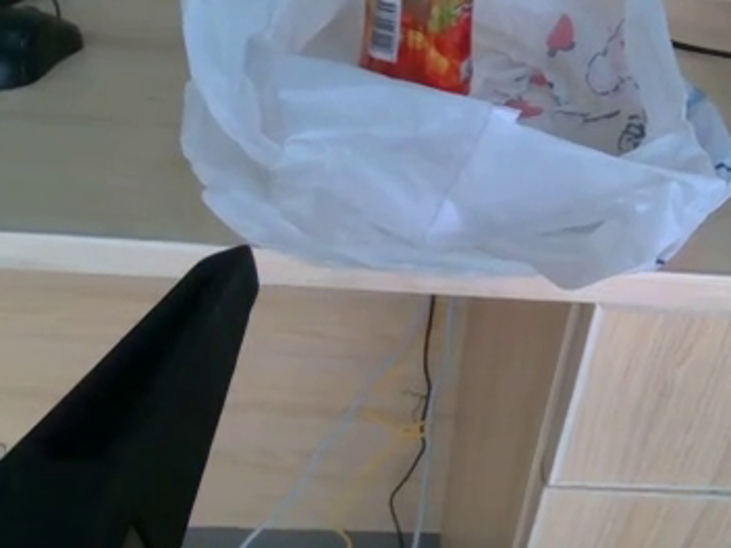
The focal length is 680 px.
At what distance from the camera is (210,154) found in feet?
0.930

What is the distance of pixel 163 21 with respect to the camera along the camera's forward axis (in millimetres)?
491

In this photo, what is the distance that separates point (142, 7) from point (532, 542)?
0.460 meters

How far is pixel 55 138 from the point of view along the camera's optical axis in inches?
13.67

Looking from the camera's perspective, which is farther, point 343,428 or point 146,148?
point 343,428

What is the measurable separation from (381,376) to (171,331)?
0.799m

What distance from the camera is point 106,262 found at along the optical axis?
0.281 meters

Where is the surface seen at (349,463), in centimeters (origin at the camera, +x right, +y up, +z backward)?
(-1.8, -28.4, -100.5)

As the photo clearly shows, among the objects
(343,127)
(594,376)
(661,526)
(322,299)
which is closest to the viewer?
(343,127)

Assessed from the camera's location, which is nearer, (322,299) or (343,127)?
(343,127)

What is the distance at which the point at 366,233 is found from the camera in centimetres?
26.3

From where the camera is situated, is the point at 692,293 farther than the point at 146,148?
No

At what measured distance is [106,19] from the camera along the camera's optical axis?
48.8cm

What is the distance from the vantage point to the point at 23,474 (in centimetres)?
8.0

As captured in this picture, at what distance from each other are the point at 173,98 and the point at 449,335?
0.517m

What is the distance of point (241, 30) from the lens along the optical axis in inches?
11.37

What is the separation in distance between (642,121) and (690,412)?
0.502ft

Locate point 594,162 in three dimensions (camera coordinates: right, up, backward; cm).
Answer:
(8.9, 4.3, -25.0)

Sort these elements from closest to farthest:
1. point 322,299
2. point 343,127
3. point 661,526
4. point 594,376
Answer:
point 343,127 → point 594,376 → point 661,526 → point 322,299

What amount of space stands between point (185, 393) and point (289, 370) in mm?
820

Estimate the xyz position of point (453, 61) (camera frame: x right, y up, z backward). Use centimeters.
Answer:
(4.9, 11.4, -35.9)

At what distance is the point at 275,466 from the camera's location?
1030 mm

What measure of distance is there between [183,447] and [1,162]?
0.277 meters
